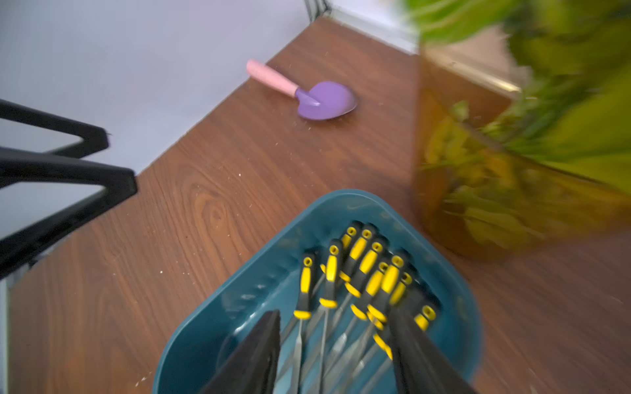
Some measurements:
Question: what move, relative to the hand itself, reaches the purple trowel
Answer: It needs 0.2 in to the right, 2.3 in up and 12.8 in forward.

